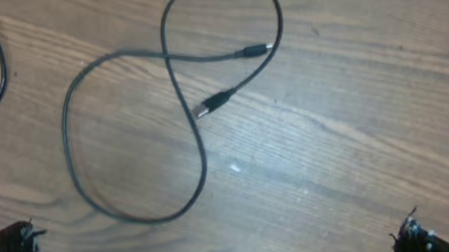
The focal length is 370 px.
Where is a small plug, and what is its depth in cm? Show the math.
Pixel: (218, 99)
Opposite edges: (194, 115), (232, 90)
Size in the image = √((232 - 194)² + (115 - 90)²) = 45 px
Physical size ≈ 4.8 cm
Depth = focal length · physical size / size in the image = 370 · 4.8 / 45 = 39.5 cm
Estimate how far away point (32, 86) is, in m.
0.39
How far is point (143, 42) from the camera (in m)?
0.40
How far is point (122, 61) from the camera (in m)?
0.40
